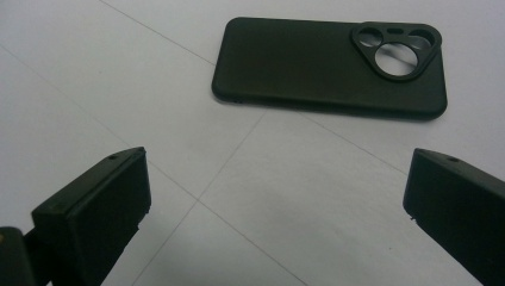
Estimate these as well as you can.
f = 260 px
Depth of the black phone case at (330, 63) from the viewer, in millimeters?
About 192 mm.
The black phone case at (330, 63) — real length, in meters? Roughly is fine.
Maybe 0.16 m.
